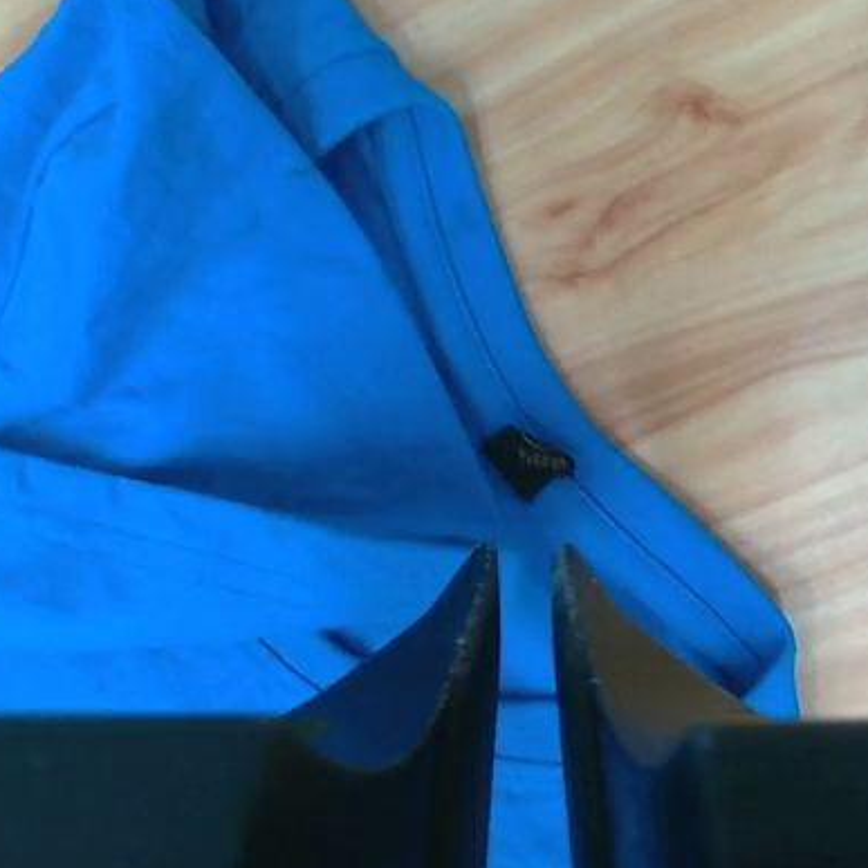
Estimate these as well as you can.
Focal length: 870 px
(1) hand left of the blue cloth at (180, 344)? Yes or no?
Solution: no
(2) Using the wrist camera's axes, express the position of the small dark tag at (525, 463) relative to the blue cloth at (180, 344) as left/right, up/down and forward/back distances. (Unit: centimeters) Round it.
Solution: right by 8 cm, then down by 3 cm, then back by 0 cm
